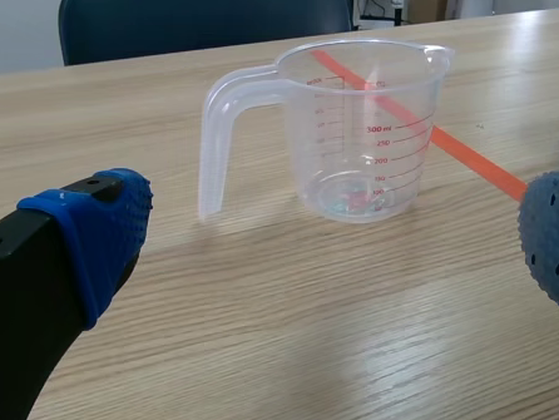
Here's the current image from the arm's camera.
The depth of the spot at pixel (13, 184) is 13.7 inches.
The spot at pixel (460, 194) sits 12.4 inches from the camera.
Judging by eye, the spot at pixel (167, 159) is 14.7 inches from the camera.
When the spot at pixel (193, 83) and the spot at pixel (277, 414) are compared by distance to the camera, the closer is the spot at pixel (277, 414).
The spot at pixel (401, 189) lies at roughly 11.1 inches from the camera.
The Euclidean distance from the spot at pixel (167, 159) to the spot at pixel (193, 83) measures 6.8 inches.
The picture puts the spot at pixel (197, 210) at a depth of 12.3 inches.
